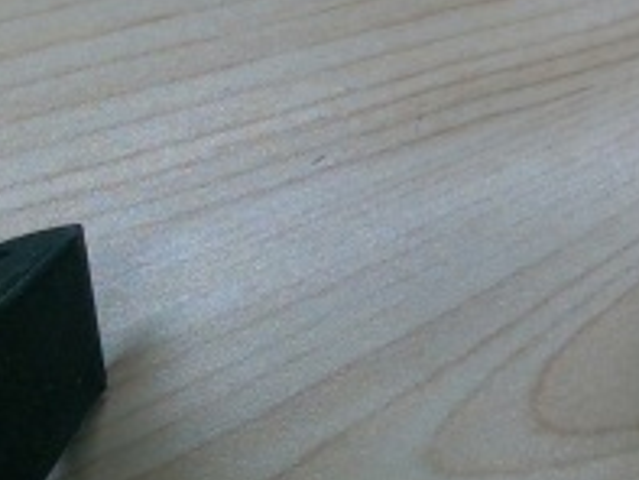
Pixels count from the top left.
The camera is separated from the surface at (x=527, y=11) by 12 cm.
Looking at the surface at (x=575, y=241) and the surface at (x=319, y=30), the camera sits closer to the surface at (x=575, y=241).
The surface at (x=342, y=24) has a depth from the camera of 12 cm.
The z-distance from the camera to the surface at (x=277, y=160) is 11 cm.
